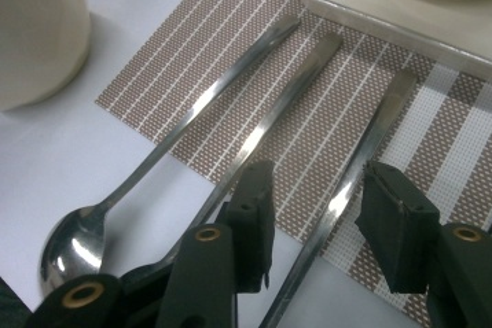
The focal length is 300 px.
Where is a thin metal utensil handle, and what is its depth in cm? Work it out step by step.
Pixel: (278, 32)
Opposite edges: (98, 207), (293, 17)
Size in the image = √((293 - 98)² + (207 - 17)²) = 272 px
Real size ≈ 13.3 cm
Distance from the camera = focal length · real size / size in the image = 300 · 13.3 / 272 = 14.7 cm
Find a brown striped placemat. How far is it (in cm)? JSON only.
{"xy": [466, 131], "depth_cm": 12.5}
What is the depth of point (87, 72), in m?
0.177
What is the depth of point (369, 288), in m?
0.111
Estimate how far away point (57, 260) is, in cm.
12.0
